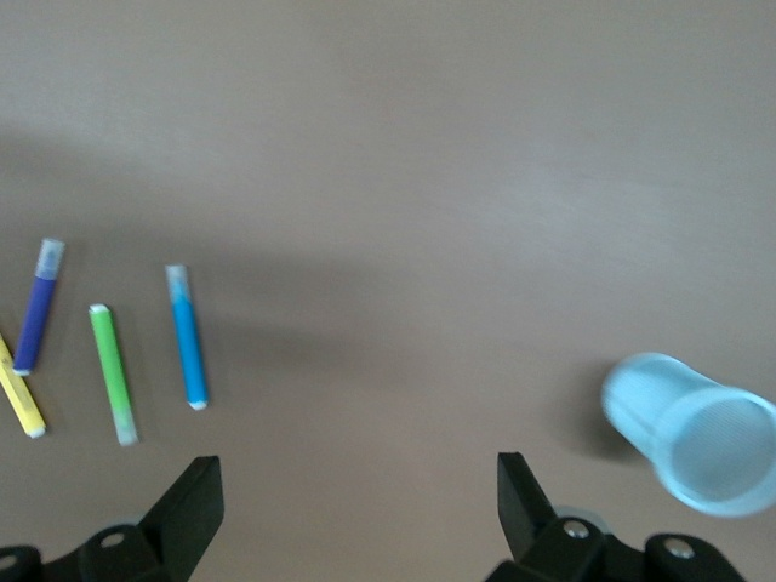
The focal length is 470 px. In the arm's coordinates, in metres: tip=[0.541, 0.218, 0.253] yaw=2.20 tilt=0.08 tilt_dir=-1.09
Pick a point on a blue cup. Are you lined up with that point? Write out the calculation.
Blue cup: at (723, 460)
Spot straight below the gripper: (399, 330)
Gap right in the image ≈ 0.246 m
Gap up in the image ≈ -0.089 m
Image right, in the arm's axes = (cos(yaw), sin(yaw)) = (cos(2.20), sin(2.20)) = (-0.589, 0.808)
Image up, in the arm's axes = (-sin(yaw), cos(yaw)) = (-0.808, -0.589)
Move = gap right × image right + gap up × image up = 0.246 × (-0.589, 0.808) + (-0.089) × (-0.808, -0.589) = (-0.073, 0.251) m
Goal = tip + move = (0.541, 0.218) + (-0.073, 0.251) = (0.468, 0.469) m
Distance to move = √((-0.073)² + 0.251²) = 0.261 m
Lined up (within 0.02 m)? 0.261 ≥ 0.02, so no
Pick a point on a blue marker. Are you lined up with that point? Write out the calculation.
Blue marker: at (52, 249)
Spot straight below the gripper: (399, 330)
Gap right in the image ≈ -0.313 m
Gap up in the image ≈ 0.075 m
Image right, in the arm's axes = (cos(yaw), sin(yaw)) = (cos(2.20), sin(2.20)) = (-0.589, 0.808)
Image up, in the arm's axes = (-sin(yaw), cos(yaw)) = (-0.808, -0.589)
Move = gap right × image right + gap up × image up = -0.313 × (-0.589, 0.808) + 0.075 × (-0.808, -0.589) = (0.124, -0.297) m
Goal = tip + move = (0.541, 0.218) + (0.124, -0.297) = (0.665, -0.079) m
Distance to move = √(0.124² + (-0.297)²) = 0.322 m
Lined up (within 0.02 m)? 0.322 ≥ 0.02, so no
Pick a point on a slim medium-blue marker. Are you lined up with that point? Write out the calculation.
Slim medium-blue marker: at (176, 272)
Spot straight below the gripper: (399, 330)
Gap right in the image ≈ -0.198 m
Gap up in the image ≈ 0.054 m
Image right, in the arm's axes = (cos(yaw), sin(yaw)) = (cos(2.20), sin(2.20)) = (-0.589, 0.808)
Image up, in the arm's axes = (-sin(yaw), cos(yaw)) = (-0.808, -0.589)
Move = gap right × image right + gap up × image up = -0.198 × (-0.589, 0.808) + 0.054 × (-0.808, -0.589) = (0.073, -0.192) m
Goal = tip + move = (0.541, 0.218) + (0.073, -0.192) = (0.614, 0.026) m
Distance to move = √(0.073² + (-0.192)²) = 0.205 m
Lined up (within 0.02 m)? 0.205 ≥ 0.02, so no
